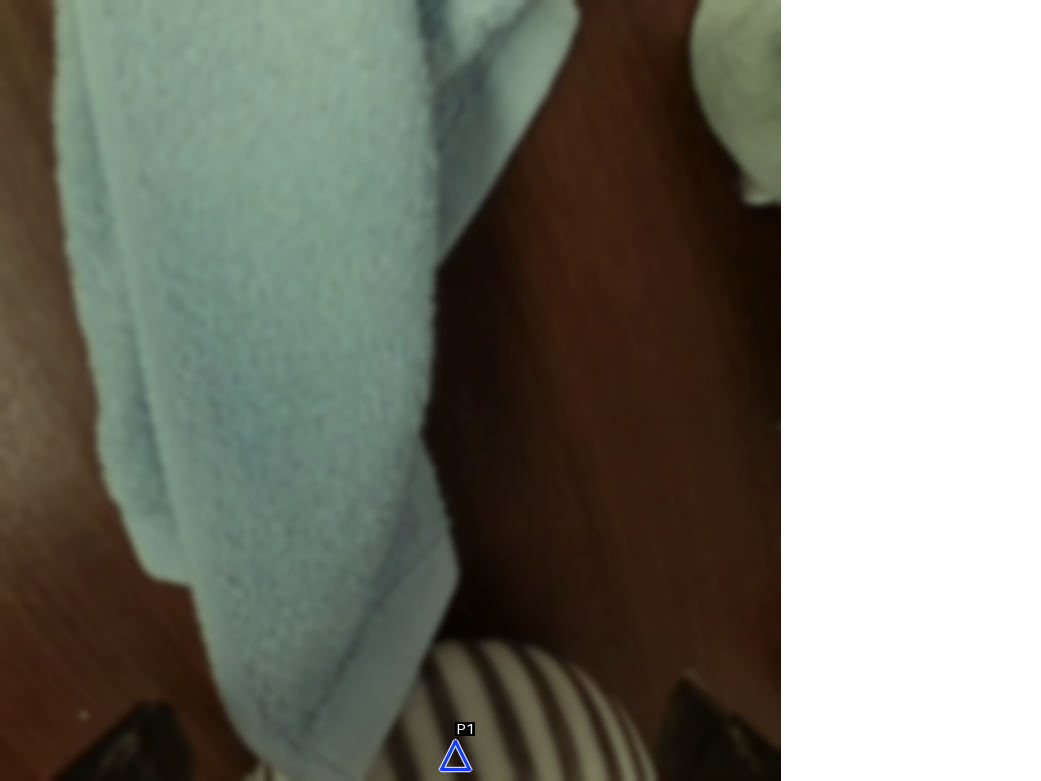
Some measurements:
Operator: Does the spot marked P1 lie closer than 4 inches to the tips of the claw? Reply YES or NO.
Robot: YES
